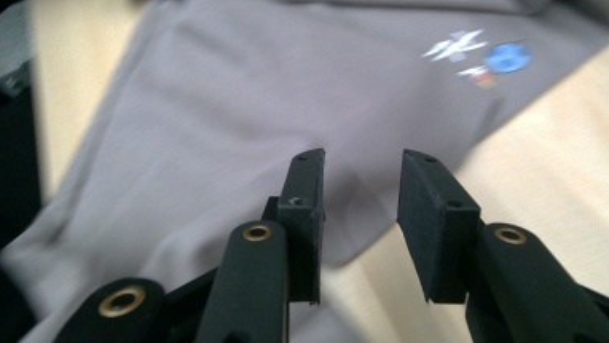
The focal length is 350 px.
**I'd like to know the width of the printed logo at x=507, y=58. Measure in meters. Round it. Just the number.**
0.02

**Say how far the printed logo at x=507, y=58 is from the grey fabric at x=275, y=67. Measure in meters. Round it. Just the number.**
0.12

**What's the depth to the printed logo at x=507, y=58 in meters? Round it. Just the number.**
0.17

